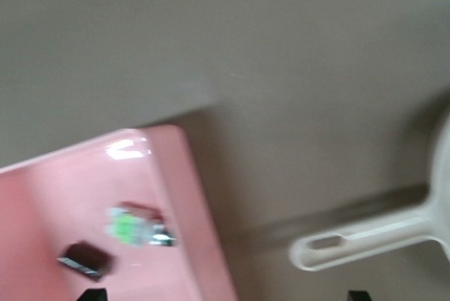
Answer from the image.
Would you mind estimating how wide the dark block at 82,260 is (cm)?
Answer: About 3.5 centimetres.
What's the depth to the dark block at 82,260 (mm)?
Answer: It's 493 millimetres away.
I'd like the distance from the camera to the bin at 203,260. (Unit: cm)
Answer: It's 40.6 centimetres away.
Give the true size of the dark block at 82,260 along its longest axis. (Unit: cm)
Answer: 5.9 centimetres, roughly.
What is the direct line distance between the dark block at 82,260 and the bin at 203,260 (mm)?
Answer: My estimate is 182 millimetres.
